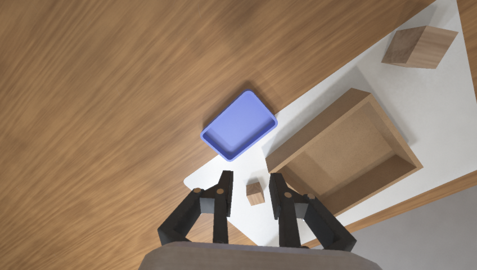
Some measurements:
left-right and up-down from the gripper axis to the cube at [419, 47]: 176 mm right, then 98 mm up
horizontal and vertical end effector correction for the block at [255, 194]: 14 mm right, then 120 mm down
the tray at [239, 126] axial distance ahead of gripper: 123 mm
